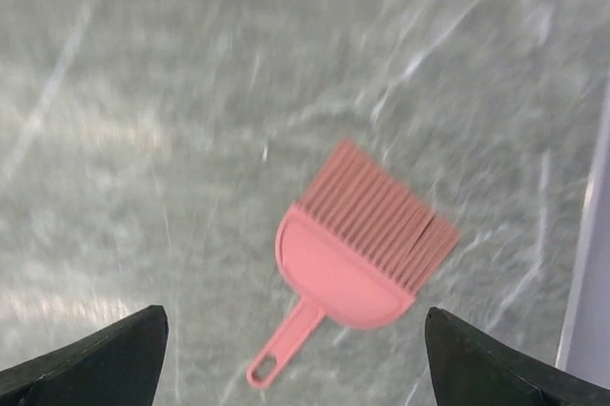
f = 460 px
How much left-right adjustment before the fingers are lined up with the brush at pixel (359,256)? (in centimetres)
Answer: right 4.2 cm
If the gripper moves 6.2 cm in the direction it points, is it still short of the brush at pixel (359,256), or not? (Y/N)
Answer: Y
